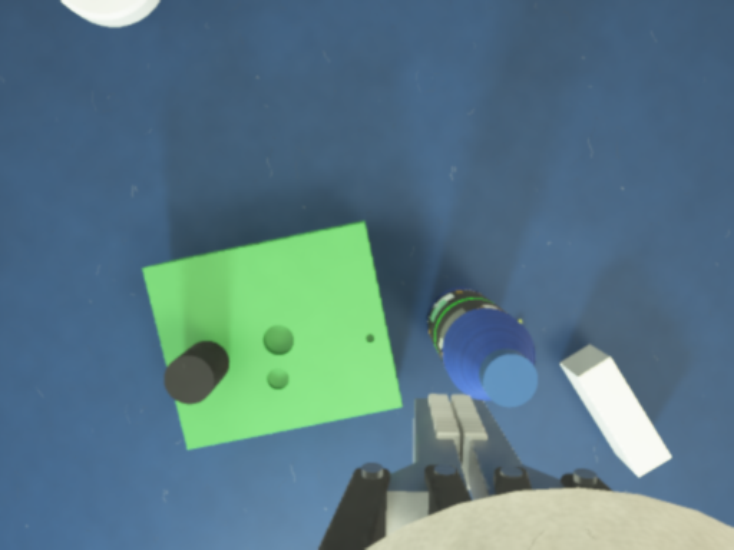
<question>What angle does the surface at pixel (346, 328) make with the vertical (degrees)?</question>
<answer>90</answer>
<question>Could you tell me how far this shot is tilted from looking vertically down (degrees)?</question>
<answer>6</answer>
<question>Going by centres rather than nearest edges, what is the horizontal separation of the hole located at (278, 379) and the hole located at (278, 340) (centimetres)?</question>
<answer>2.9</answer>
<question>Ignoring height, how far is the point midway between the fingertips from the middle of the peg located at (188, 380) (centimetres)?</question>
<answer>15.1</answer>
